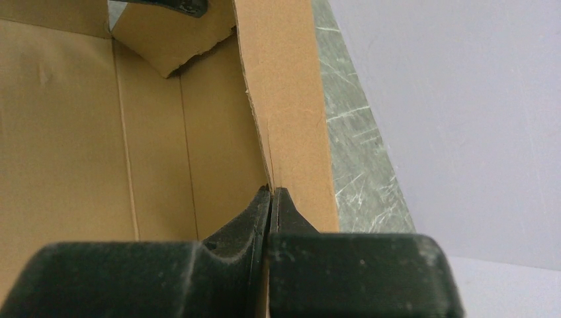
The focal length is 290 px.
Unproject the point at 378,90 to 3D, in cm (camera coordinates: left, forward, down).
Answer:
(-17.4, 53.4, -12.5)

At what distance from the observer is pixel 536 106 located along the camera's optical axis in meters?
0.403

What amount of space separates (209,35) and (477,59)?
39.2 centimetres

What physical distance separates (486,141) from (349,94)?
23.8 cm

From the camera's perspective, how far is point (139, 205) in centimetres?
25.9

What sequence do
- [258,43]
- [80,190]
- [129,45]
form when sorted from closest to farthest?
[258,43]
[80,190]
[129,45]

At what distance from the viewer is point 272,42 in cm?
14.7

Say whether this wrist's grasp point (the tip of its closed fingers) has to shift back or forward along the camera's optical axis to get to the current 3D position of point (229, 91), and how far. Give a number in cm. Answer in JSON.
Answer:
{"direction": "forward", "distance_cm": 9.8}

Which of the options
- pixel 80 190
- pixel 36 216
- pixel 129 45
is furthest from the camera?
pixel 129 45

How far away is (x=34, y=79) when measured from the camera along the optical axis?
218mm

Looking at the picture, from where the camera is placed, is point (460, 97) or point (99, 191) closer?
point (99, 191)

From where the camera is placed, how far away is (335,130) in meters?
0.473

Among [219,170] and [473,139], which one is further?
[473,139]

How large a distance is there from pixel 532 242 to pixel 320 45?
0.511 metres

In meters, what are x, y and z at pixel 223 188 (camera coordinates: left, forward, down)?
(0.056, 0.259, 0.028)

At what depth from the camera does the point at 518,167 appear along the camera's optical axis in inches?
18.05

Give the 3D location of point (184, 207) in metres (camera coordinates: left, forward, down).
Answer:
(0.101, 0.287, 0.050)

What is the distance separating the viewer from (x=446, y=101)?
47.3cm

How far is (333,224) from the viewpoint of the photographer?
165 mm

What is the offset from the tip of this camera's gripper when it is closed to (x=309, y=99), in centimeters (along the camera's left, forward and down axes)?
(-1.9, 1.1, -5.1)

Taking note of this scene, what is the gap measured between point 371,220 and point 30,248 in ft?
1.548

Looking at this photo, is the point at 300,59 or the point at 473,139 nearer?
the point at 300,59

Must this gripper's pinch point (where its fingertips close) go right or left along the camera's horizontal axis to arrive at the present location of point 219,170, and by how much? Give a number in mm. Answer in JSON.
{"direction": "left", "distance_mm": 54}

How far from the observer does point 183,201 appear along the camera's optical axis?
287 mm

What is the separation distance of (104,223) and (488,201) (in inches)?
23.34

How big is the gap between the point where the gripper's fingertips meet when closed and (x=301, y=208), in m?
0.016

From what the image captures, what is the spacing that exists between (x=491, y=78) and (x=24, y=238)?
564mm
